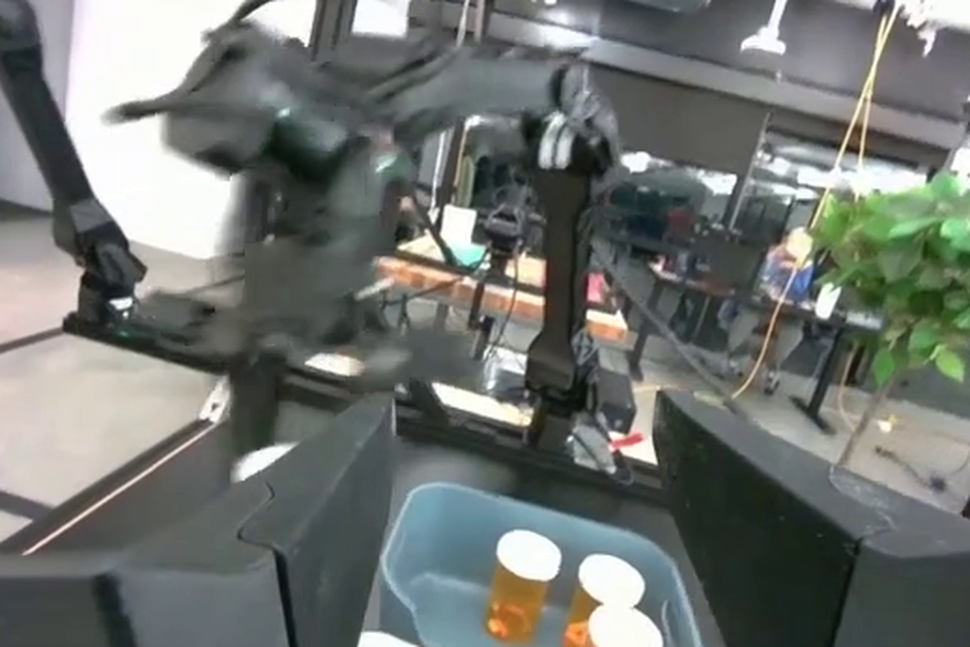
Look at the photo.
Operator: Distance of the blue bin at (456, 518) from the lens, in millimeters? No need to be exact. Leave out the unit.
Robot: 479
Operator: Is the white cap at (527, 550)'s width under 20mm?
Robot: No.
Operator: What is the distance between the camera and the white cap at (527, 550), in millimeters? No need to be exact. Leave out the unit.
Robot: 442
